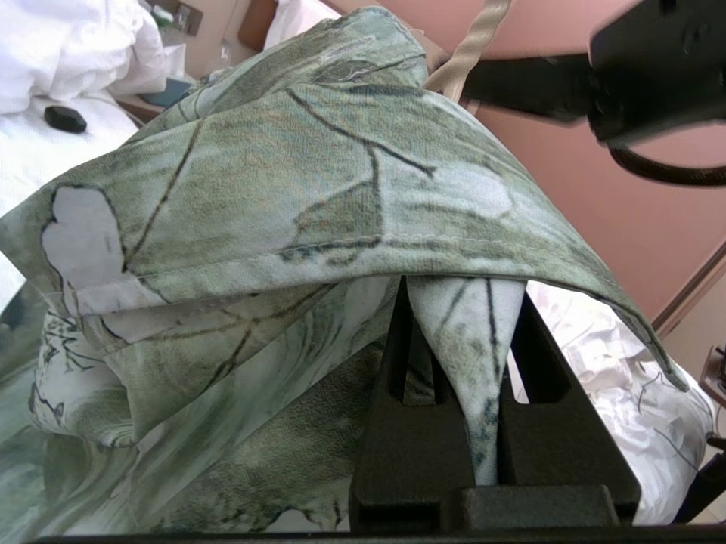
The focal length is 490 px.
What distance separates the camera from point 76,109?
0.963 m

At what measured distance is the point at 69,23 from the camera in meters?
0.860

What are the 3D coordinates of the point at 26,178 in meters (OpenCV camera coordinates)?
(-0.463, -0.129, 0.716)

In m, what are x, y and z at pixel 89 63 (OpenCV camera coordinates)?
(-0.476, -0.365, 0.900)

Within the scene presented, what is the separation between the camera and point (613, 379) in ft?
3.496

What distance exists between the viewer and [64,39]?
84.9 centimetres

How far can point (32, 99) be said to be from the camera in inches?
35.64

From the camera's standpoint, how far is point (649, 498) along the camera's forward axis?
86.4 centimetres

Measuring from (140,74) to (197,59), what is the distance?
2.452 ft

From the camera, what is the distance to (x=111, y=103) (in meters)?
1.120

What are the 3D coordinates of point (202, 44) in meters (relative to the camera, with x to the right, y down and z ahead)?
(-0.575, -0.823, 1.820)

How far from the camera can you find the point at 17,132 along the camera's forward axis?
2.639 ft

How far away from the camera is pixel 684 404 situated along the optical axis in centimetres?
115.8

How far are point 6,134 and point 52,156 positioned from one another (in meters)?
0.067
